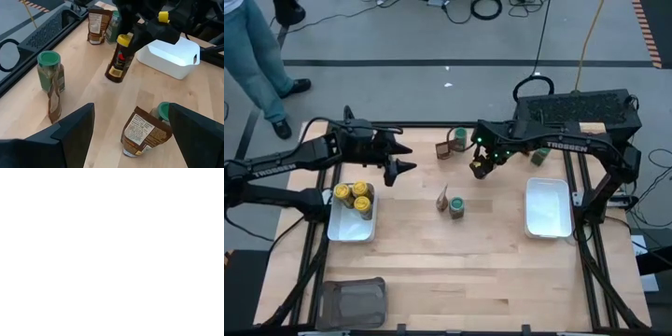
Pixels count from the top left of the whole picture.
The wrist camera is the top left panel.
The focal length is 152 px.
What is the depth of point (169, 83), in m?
0.495
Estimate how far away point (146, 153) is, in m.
0.335
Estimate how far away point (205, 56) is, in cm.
62.0
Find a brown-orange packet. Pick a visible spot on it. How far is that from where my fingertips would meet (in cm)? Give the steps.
Where the fingertips would meet: at (131, 112), depth ≈ 11.0 cm
Brown-orange packet: at (143, 133), depth ≈ 27.7 cm
Ahead = object depth - fingertip depth = 27.7 - 11.0 = 16.7 cm
Right of the fingertips ≈ 3.9 cm
Down from the fingertips ≈ 6.8 cm
Straight-line distance = sqrt(ahead^2 + right^2 + down^2) = sqrt(16.7^2 + 3.9^2 + 6.8^2) = 18.4 cm
